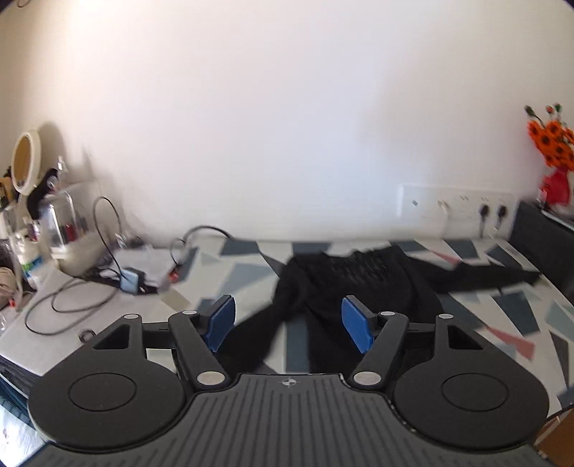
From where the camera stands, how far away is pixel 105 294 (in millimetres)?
500

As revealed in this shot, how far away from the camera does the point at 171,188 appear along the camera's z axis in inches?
26.79

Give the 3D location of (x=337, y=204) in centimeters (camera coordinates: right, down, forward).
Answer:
(12.9, -8.2, 68.6)

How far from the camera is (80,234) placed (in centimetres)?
61.2

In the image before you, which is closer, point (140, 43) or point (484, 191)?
point (140, 43)

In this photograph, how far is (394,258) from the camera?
579 mm

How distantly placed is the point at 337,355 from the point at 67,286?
656mm

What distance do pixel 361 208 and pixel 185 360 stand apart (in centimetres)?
66.8

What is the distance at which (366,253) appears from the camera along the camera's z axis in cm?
63.8

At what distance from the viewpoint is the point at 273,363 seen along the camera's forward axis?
37.0 cm

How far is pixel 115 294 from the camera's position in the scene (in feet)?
1.656

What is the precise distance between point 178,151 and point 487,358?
28.61 inches

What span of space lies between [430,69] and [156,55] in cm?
71.8

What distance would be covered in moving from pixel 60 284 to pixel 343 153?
0.814m

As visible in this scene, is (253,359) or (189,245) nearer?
(253,359)

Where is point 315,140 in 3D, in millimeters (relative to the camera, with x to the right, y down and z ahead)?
(69, -235, 622)

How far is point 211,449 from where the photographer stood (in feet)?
0.120

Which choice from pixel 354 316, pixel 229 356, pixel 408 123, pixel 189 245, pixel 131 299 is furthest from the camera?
pixel 189 245

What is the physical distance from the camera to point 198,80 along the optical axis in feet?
1.840

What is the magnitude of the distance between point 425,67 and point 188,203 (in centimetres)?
73.8

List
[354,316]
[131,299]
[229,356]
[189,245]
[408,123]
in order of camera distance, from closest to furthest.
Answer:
[354,316] → [229,356] → [131,299] → [408,123] → [189,245]

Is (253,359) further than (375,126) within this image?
No

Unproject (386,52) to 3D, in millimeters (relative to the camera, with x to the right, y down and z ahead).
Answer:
(244, -454, 514)
